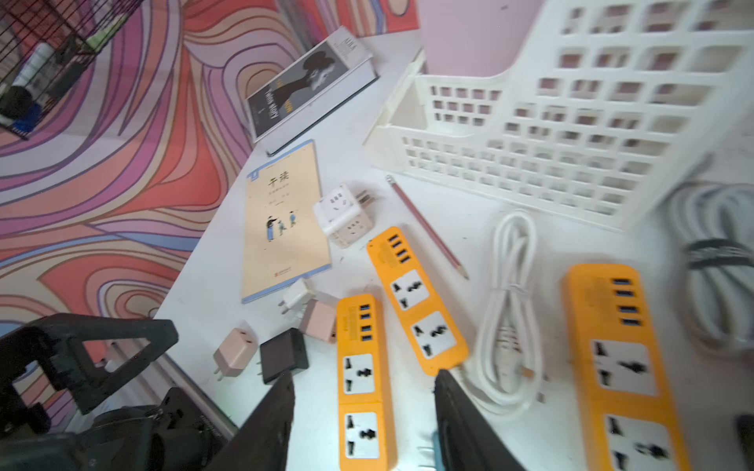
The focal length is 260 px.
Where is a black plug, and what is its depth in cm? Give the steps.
Location: (284, 350)
Edge pixels: (261, 363), (304, 346)
Size in pixels = √((304 - 261)² + (363 - 346)²) = 46 px
Physical size ≈ 5.7 cm
Depth = focal length × physical size / size in pixels = 260 × 5.7 / 46 = 32.2 cm
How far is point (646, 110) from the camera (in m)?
0.17
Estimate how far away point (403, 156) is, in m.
0.35
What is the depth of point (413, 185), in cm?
38.6
